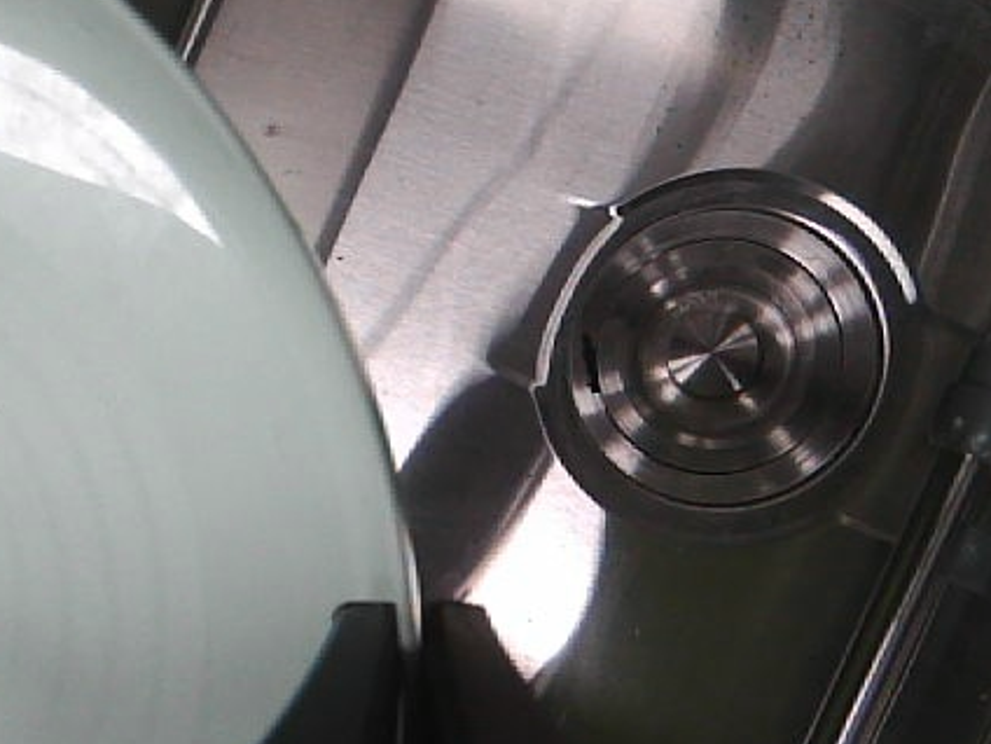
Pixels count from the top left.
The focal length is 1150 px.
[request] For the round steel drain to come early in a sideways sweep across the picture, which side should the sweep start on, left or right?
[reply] Right.
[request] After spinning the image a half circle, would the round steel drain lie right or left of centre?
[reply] Left.
